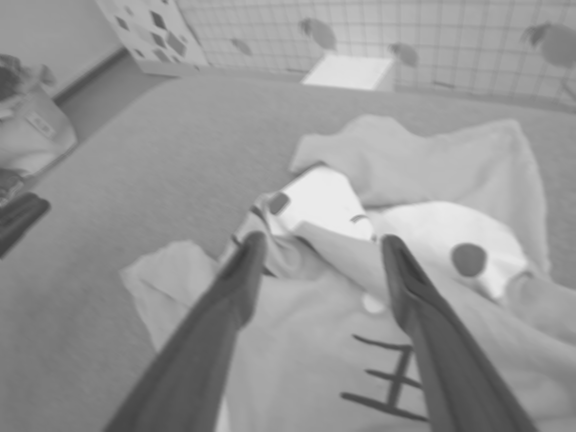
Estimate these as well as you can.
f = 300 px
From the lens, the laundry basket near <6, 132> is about 114 cm away.
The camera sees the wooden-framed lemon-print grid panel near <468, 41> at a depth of 64 cm.
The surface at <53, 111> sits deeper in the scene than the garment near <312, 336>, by 111 cm.
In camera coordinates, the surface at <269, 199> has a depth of 25 cm.
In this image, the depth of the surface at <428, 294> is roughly 8 cm.
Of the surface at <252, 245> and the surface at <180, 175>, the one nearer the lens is the surface at <252, 245>.
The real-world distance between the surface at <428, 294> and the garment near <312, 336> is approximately 12 cm.
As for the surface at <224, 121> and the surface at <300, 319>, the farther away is the surface at <224, 121>.
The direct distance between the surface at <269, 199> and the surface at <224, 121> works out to 20 cm.
